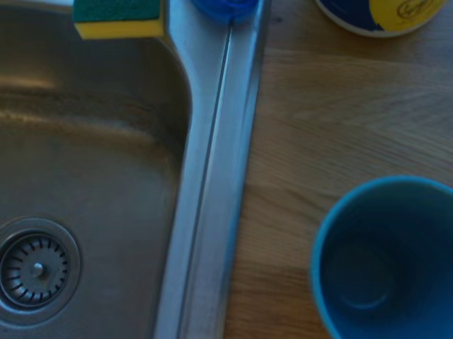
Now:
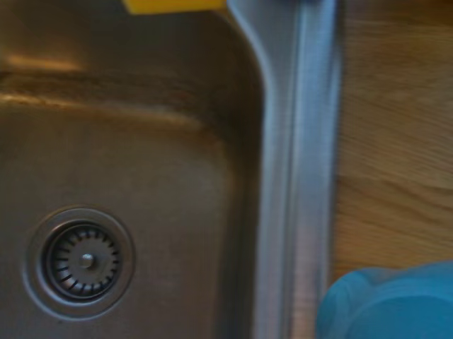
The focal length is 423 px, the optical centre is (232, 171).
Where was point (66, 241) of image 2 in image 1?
[20, 250]
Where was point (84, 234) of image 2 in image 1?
[37, 243]
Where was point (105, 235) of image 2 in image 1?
[57, 244]
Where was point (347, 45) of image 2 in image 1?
[263, 70]
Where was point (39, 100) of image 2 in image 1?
[4, 114]
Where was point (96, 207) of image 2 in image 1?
[50, 217]
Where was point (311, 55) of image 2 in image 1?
[230, 77]
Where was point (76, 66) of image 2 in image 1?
[37, 83]
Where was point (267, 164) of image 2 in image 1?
[185, 172]
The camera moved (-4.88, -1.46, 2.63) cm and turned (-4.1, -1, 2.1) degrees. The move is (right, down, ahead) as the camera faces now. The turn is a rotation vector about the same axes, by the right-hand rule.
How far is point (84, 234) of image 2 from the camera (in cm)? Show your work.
Same point in image 1: (37, 243)
Lens distortion: small
With the camera's turn undone = (37, 243) rotated by (4.1, 1, -2.1) degrees = (50, 219)
Shift in x = 50 - 84 = -34 px
Pixels from centre = 50 - 232 = -182 px
Depth = (focal length * move right - pixels from centre * move ahead) / shift = (423 * (-4.88) - (-182) * 2.63) / (-34) = (-2064.24 - (-478.66)) / (-34) = -1585.58 / (-34) = 46.6 cm
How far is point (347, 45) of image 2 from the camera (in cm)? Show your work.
Same point in image 1: (263, 70)
Lens distortion: small
With the camera's turn undone = (263, 70) rotated by (4.1, 1, -2.1) degrees = (267, 36)
Shift in x = 267 - 347 = -80 px
Pixels from centre = 267 - 232 = 35 px
Depth = (focal length * move right - pixels from centre * move ahead) / shift = (423 * (-4.88) - 35 * 2.63) / (-80) = (-2064.24 - 92.05) / (-80) = -2156.29 / (-80) = 27.0 cm
